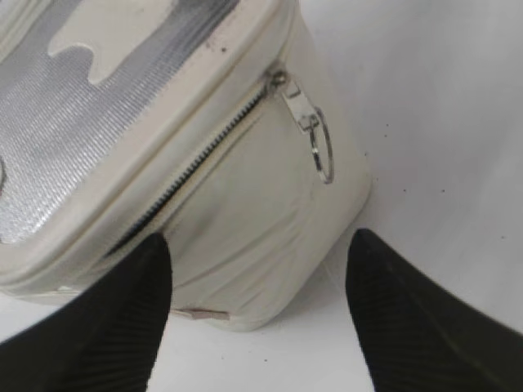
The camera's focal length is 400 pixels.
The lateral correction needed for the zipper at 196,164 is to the left.
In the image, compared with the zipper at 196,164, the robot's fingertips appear lower.
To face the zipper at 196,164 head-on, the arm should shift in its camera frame up.
